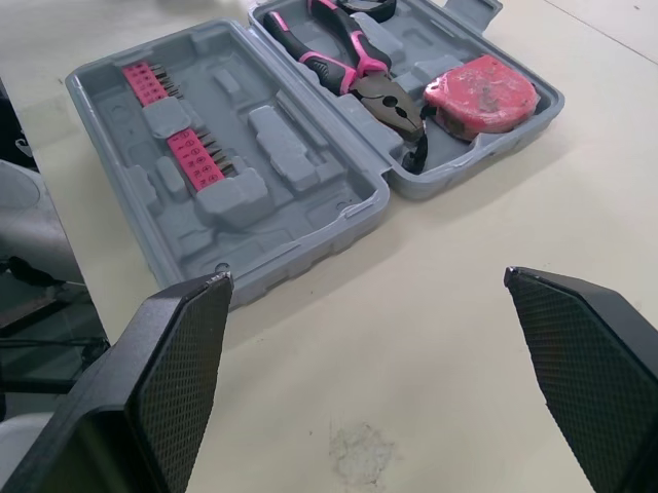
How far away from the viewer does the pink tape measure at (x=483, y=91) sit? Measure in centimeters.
Close to 24.2 cm.
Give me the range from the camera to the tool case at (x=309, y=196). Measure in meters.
0.217 m or so.
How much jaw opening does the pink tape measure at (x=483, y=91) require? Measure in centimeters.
5.9 cm, roughly.
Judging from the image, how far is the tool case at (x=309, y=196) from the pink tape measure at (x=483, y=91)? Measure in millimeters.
124 mm or so.
